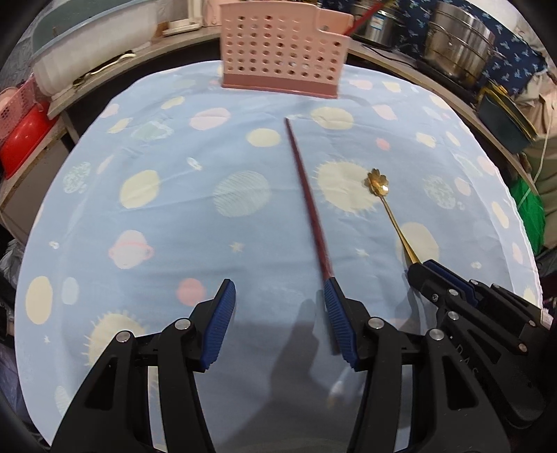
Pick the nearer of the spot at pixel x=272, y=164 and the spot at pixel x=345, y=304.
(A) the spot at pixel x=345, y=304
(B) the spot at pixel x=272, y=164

(A)

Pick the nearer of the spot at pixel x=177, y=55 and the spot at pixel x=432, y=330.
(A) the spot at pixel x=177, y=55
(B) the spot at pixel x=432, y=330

(B)

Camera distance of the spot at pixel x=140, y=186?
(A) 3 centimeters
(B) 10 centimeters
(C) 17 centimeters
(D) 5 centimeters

(C)

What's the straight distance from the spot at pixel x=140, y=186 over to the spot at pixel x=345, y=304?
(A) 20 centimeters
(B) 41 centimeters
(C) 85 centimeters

(A)

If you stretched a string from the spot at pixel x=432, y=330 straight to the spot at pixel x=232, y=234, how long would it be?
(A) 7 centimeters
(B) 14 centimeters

(B)

